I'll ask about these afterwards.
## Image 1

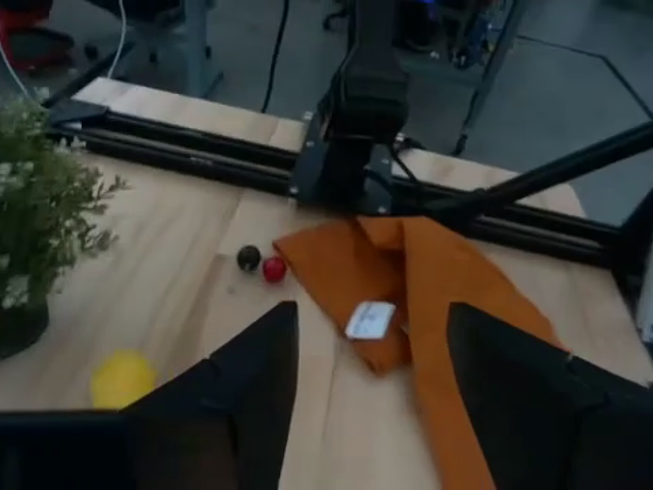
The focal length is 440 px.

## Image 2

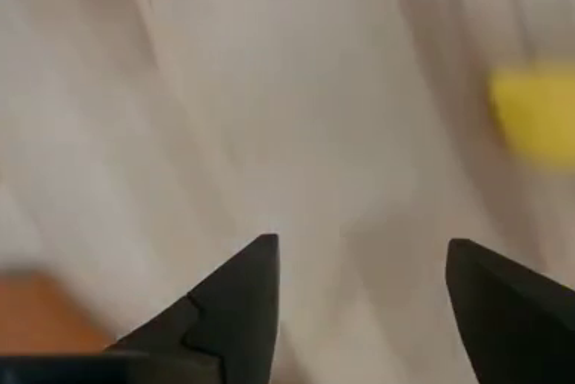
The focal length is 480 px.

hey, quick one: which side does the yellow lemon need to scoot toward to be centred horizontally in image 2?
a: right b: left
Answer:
b
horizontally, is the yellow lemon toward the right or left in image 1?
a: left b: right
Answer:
a
